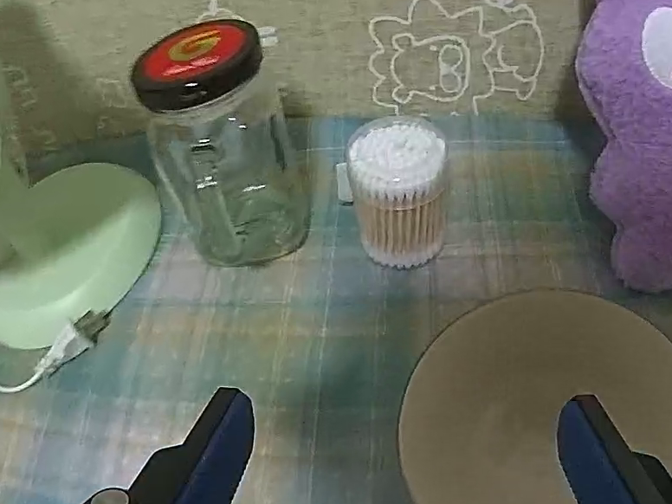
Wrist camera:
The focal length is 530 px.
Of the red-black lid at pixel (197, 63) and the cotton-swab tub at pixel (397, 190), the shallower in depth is the red-black lid.
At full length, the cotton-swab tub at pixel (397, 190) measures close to 89 mm.
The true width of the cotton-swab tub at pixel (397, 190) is 50 mm.
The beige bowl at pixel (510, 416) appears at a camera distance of 224 mm.
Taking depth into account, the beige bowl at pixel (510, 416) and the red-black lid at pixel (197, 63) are 221 mm apart.
